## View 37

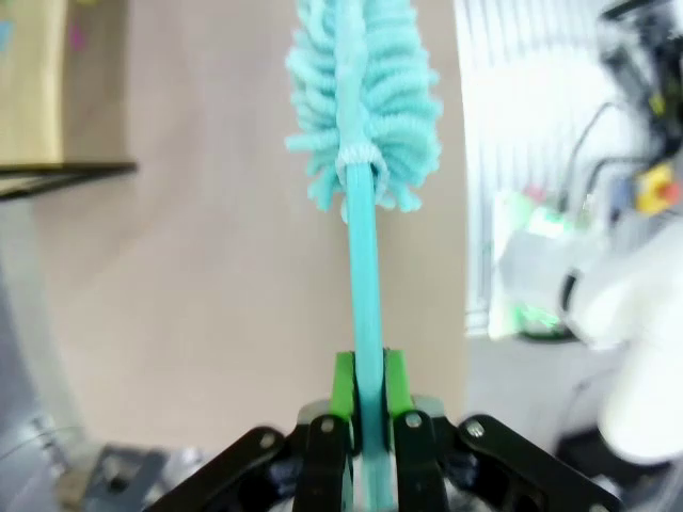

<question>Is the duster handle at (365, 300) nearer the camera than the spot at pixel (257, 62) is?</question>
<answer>yes</answer>
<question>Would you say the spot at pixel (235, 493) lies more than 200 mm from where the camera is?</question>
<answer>no</answer>
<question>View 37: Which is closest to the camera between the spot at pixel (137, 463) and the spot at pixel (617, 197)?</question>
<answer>spot at pixel (617, 197)</answer>
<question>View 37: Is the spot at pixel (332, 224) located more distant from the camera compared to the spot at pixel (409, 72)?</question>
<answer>yes</answer>
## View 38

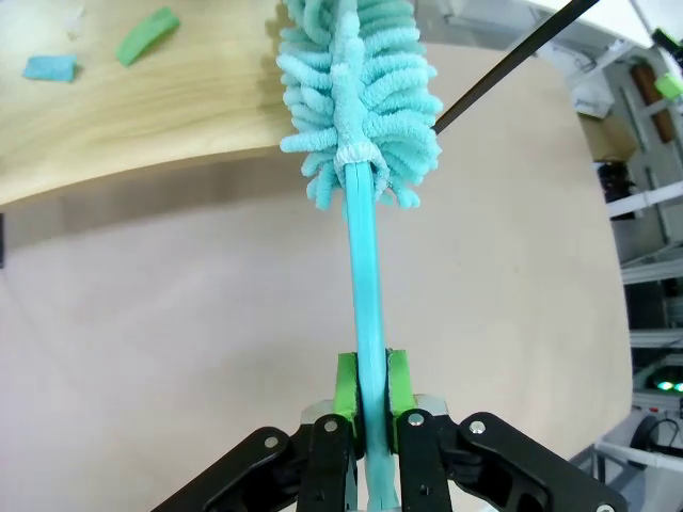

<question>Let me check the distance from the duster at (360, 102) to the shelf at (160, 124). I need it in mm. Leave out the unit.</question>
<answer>138</answer>
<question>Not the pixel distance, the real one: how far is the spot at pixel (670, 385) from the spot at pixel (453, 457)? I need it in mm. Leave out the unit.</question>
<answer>2295</answer>
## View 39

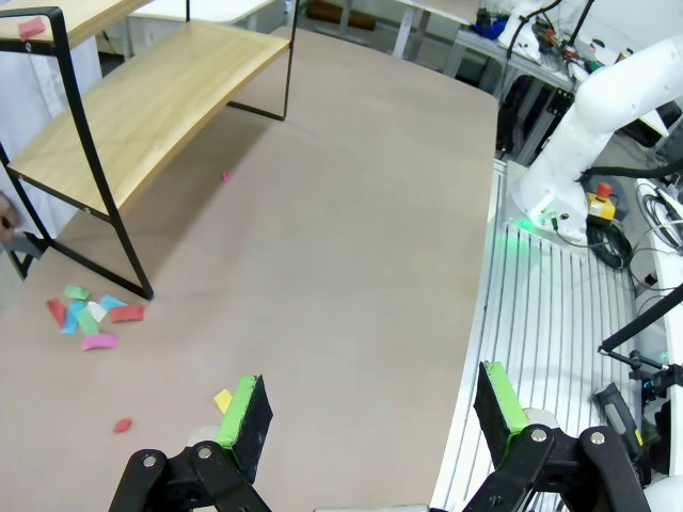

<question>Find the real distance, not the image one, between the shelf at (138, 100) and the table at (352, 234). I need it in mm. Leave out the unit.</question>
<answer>344</answer>
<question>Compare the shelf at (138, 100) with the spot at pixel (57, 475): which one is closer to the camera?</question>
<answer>spot at pixel (57, 475)</answer>
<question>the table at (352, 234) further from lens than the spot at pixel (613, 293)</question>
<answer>no</answer>
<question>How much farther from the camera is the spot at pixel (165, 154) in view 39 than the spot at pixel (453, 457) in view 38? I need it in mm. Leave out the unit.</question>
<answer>266</answer>
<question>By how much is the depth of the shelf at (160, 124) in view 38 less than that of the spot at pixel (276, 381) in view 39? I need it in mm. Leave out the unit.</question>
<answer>219</answer>
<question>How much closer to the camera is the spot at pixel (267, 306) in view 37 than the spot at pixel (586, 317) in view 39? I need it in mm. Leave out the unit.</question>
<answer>267</answer>
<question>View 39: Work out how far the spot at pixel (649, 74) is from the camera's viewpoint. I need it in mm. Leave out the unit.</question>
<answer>462</answer>
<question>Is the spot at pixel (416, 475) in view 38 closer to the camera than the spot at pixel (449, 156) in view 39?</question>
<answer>yes</answer>
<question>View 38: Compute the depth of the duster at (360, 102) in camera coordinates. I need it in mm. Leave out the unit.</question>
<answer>124</answer>
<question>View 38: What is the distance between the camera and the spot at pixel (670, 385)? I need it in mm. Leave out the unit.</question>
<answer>1484</answer>
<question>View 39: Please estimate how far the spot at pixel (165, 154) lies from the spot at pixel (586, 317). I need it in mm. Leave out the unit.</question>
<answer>835</answer>
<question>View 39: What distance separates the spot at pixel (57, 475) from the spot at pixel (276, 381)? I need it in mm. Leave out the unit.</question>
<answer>294</answer>
